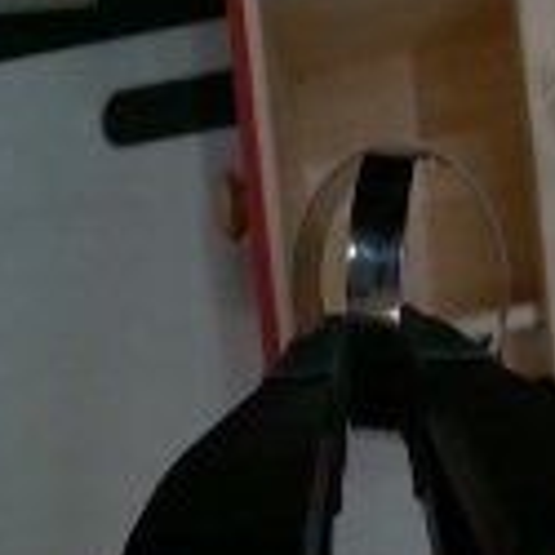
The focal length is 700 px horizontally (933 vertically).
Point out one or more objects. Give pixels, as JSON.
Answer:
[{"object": "cutter", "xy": [384, 224]}, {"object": "open drawer", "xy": [366, 55]}]

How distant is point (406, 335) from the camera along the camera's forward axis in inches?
4.95

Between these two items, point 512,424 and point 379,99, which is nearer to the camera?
point 512,424

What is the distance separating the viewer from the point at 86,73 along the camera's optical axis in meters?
0.373

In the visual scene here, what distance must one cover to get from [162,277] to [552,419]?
284 mm

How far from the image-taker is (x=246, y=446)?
9.2 centimetres

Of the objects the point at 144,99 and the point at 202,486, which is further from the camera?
the point at 144,99

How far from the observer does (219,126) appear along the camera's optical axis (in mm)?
359

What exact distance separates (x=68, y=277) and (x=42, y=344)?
0.029 meters

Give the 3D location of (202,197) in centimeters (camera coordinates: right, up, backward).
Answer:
(-3.8, 3.1, -35.8)

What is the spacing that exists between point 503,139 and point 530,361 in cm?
9.5

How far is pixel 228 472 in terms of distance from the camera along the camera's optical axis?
0.282ft

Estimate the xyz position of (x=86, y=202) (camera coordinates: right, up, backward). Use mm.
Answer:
(-98, 29, -367)

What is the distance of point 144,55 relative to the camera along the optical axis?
36.9cm

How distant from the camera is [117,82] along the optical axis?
37.0 centimetres

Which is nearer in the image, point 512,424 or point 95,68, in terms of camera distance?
point 512,424

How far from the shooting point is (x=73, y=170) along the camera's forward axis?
14.56 inches

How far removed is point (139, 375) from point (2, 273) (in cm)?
8.5
